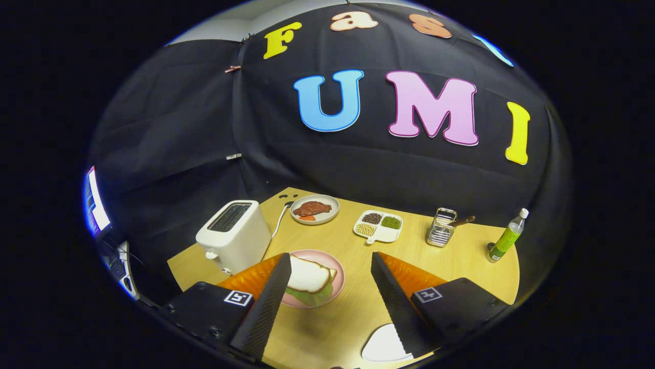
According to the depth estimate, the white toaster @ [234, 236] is 32.2cm from the camera.
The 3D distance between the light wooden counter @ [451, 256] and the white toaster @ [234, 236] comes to 58.5cm.
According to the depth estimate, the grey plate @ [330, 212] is 65.4cm from the camera.
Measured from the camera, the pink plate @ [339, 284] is 33.6cm away.
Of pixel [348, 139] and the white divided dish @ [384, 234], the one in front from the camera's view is the white divided dish @ [384, 234].
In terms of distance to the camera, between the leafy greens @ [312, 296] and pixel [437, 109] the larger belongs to pixel [437, 109].
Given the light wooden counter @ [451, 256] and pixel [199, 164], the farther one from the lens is pixel [199, 164].
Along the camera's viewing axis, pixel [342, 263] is 42.2cm out.
